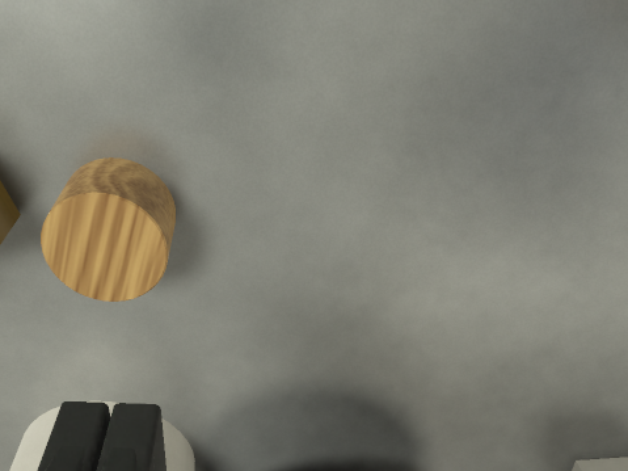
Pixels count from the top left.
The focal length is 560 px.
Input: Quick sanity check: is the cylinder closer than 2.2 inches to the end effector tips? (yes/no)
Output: No.
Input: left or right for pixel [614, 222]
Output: Right.
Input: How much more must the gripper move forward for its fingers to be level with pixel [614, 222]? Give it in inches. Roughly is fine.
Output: Roughly 5 inches.
